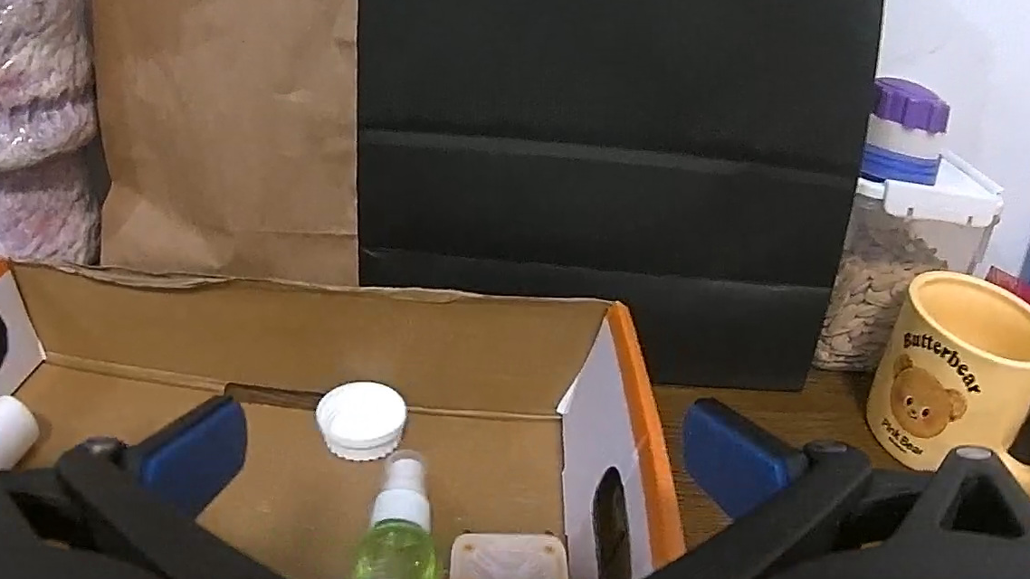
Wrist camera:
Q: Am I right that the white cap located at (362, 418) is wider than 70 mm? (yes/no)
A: no
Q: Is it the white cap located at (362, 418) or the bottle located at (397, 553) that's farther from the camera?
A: the white cap
